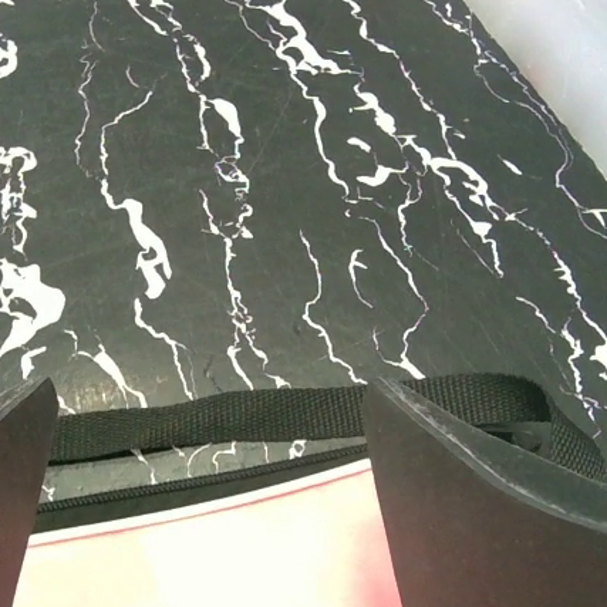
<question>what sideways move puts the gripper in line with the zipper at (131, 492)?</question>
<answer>2.6 centimeters left</answer>
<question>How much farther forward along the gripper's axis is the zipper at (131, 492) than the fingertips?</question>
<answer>0.7 centimeters</answer>
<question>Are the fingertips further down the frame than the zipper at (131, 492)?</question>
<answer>no</answer>
